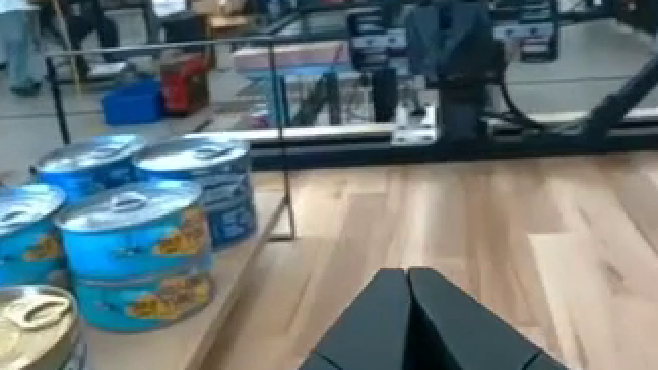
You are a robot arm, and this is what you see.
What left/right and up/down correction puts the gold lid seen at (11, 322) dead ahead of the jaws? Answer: left by 15.5 cm; down by 9.3 cm
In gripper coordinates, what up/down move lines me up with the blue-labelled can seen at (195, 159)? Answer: down by 8.7 cm
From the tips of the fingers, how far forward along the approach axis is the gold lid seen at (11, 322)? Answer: 14.4 cm
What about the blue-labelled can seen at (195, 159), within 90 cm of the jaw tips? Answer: yes
